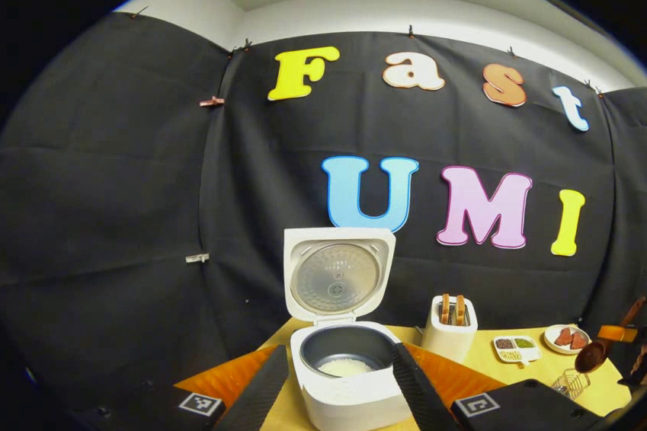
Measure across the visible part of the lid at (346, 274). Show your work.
Physical size ≈ 24.3 cm
Edges: (284, 274), (388, 274)
Apparent size = 388 - 284 = 104 px
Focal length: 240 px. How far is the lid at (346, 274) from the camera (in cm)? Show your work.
Depth = focal length * physical size / apparent size = 240 * 24.3 / 104 = 56.1 cm
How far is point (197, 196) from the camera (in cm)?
84.8
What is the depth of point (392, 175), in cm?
79.3
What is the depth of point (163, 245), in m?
0.721
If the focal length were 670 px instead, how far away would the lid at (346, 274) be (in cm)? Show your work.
Depth = focal length * physical size / apparent size = 670 * 24.3 / 104 = 156.5 cm
